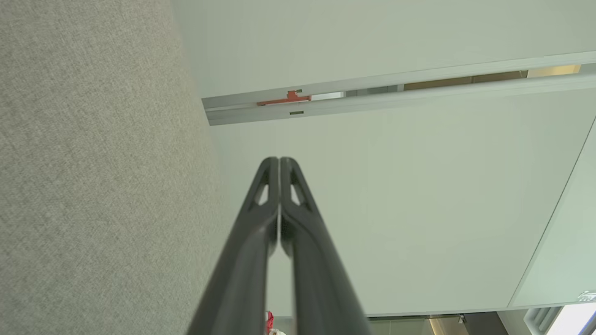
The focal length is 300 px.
**Question:** How far is pixel (525, 119) from me, looking through this camera?
**Answer:** 78.0 cm.

**Question:** Compute the depth of pixel (508, 62) in camera coordinates.
**Answer:** 70.6 cm.

**Question:** Pixel (465, 91) — depth?
**Answer:** 73.9 cm.

**Question:** Which is nearer to us in this shot, pixel (350, 247) or pixel (159, 244)?
**Answer:** Pixel (159, 244).

**Question:** For the log: distance between pixel (465, 91) and pixel (525, 119)?
**Answer:** 18.5 cm.

**Question:** What's the distance from my viewpoint to pixel (31, 195)?
**Answer:** 14.6 cm.

**Question:** Estimate the true distance between pixel (452, 56) and pixel (508, 62).
**Answer:** 13.3 cm.

**Question:** Let me check the distance from pixel (159, 244) to pixel (350, 247).
**Answer:** 85.6 cm.

